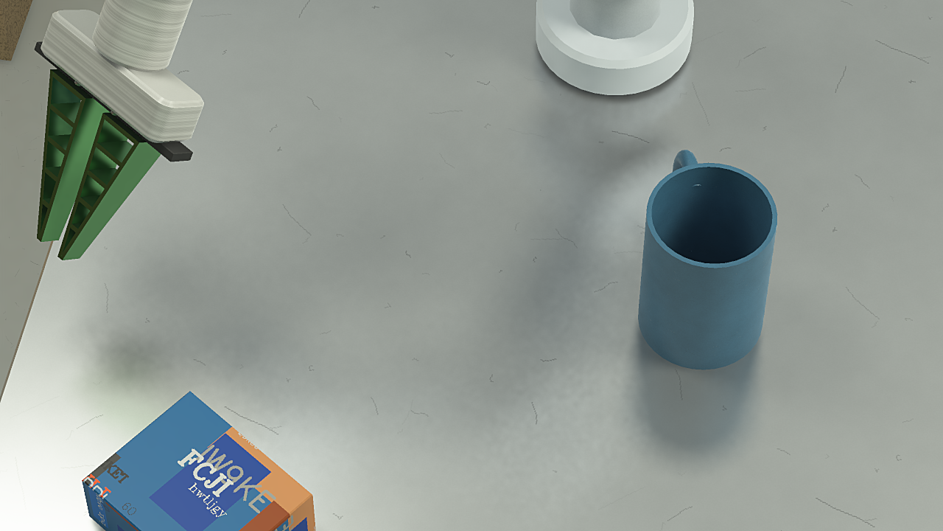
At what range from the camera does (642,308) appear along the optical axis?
5.830 feet

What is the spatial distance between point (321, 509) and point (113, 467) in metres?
0.13

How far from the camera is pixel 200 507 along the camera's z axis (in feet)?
5.49

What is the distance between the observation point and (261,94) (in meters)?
1.91

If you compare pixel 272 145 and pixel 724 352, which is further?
pixel 272 145

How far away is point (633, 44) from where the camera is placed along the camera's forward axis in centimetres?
188.6

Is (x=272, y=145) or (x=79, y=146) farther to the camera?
(x=272, y=145)

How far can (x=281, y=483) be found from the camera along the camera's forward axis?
1.68 meters

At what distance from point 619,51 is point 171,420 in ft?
1.30

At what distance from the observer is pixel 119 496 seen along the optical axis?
1.68m

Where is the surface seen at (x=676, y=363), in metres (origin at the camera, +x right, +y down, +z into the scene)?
(0.126, 0.060, 1.781)

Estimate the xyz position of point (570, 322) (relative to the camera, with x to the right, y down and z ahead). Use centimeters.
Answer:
(6.1, 3.5, 180.0)

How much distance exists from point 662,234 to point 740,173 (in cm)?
7.0

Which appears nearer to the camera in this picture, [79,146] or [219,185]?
[79,146]

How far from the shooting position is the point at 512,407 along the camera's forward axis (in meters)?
1.76

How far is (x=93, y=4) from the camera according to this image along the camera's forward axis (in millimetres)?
2991

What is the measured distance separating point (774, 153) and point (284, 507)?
42.3 centimetres

